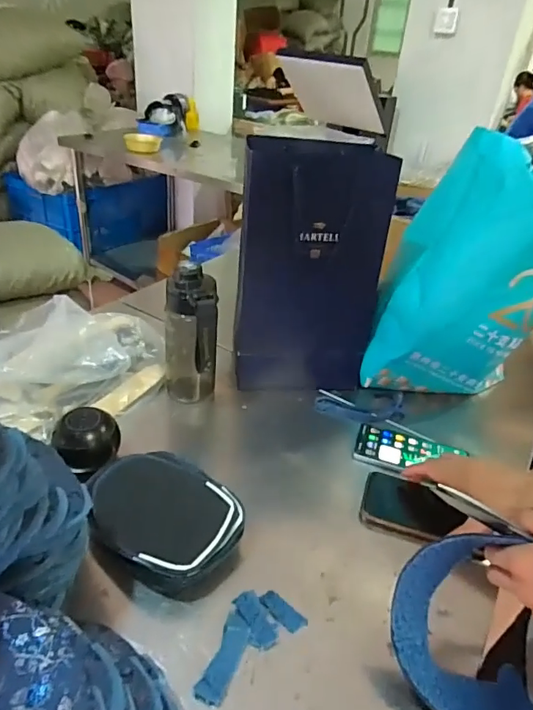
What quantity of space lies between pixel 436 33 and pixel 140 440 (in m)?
2.40

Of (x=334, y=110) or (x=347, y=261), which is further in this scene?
(x=334, y=110)

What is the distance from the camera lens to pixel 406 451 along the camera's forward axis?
67.9 centimetres

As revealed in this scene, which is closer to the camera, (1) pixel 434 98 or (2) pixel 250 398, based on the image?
(2) pixel 250 398

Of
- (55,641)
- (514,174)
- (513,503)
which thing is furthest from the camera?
(514,174)

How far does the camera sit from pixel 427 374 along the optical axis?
751mm

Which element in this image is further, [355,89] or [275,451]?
[355,89]

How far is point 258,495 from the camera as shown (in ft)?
2.00

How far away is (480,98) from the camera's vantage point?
226.9 centimetres

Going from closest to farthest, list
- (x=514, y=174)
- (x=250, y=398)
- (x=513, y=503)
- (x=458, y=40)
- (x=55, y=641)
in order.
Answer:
(x=55, y=641) → (x=513, y=503) → (x=514, y=174) → (x=250, y=398) → (x=458, y=40)

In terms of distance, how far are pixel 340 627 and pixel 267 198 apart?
50.6 centimetres

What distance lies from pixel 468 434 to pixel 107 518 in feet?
2.01

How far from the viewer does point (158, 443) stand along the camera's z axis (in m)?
0.75

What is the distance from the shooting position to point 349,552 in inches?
21.24

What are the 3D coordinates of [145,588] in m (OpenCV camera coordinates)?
(-0.124, 0.238, 0.488)

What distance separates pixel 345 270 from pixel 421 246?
134mm

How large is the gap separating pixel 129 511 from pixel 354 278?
0.43 meters

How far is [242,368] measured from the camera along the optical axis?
0.77 meters

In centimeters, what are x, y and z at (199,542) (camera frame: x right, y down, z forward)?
(-6.8, 19.2, 49.0)

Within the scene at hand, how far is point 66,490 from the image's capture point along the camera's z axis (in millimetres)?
435

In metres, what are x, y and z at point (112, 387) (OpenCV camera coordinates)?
(-0.231, 0.048, 0.721)

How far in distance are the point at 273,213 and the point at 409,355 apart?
0.973 feet

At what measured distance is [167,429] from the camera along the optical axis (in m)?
0.75
